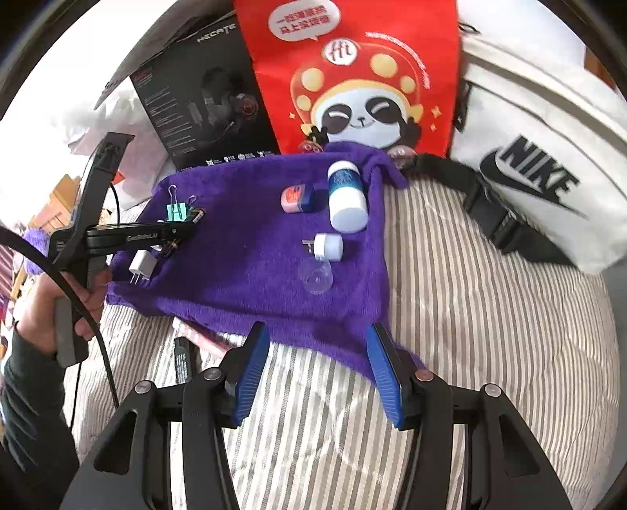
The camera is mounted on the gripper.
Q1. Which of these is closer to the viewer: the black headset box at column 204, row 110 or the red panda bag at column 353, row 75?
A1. the red panda bag

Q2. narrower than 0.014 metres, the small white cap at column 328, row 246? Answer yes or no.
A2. no

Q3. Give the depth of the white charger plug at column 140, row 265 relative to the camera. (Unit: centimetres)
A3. 23.4 centimetres

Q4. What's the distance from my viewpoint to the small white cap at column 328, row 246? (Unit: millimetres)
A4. 202 millimetres

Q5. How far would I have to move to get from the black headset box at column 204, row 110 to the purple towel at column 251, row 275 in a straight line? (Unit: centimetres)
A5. 25.4 centimetres

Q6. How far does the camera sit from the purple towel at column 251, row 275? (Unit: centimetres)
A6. 22.6 centimetres

